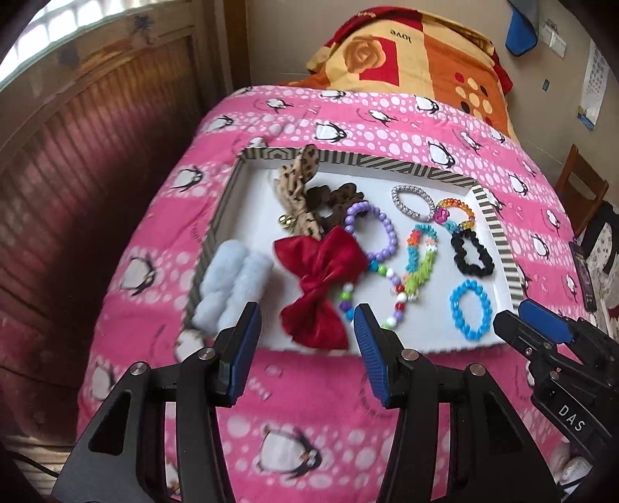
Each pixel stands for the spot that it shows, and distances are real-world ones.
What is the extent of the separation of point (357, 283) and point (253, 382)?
129mm

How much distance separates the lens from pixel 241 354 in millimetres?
81

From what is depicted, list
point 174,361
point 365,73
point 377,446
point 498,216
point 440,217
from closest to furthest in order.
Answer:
point 377,446, point 174,361, point 440,217, point 498,216, point 365,73

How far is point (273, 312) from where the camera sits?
0.20 meters

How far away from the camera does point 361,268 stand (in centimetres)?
21.1

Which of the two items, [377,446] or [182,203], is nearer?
[377,446]

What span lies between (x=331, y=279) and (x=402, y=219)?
5.00 inches

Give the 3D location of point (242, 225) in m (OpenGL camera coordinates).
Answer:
(-0.068, 0.030, -0.249)

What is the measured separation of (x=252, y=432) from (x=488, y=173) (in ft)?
1.66

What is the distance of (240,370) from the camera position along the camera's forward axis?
0.08 meters

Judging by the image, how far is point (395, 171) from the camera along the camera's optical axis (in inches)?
11.07

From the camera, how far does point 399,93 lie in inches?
15.00

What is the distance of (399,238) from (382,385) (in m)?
0.20

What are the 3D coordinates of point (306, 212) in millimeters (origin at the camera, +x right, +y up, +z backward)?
(0, 42, -237)

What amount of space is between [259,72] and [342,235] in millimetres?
719

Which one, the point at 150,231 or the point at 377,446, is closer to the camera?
the point at 377,446

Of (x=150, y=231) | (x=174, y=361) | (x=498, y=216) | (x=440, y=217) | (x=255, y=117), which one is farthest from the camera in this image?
(x=255, y=117)

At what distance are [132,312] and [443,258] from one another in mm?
339

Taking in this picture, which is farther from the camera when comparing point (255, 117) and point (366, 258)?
point (255, 117)

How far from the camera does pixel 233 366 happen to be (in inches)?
2.83

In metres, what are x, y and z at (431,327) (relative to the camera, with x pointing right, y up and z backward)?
(0.119, -0.070, -0.197)

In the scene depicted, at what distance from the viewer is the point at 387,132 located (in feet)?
1.12

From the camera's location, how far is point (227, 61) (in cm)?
48.1
